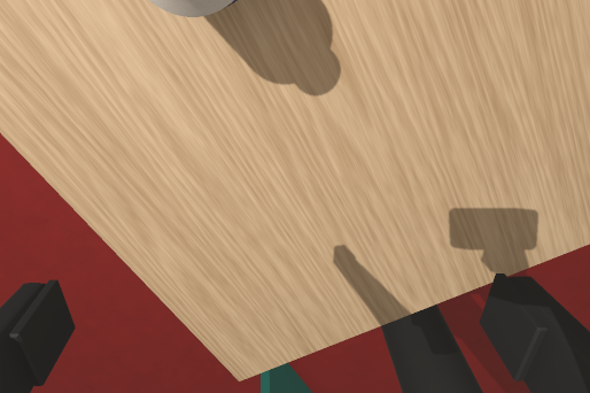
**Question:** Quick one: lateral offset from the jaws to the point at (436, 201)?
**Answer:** 0.133 metres to the right, roughly.

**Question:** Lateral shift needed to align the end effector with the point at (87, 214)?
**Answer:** Probably 0.151 metres to the left.

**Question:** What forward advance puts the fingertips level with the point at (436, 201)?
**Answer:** The point at (436, 201): 0.202 metres.

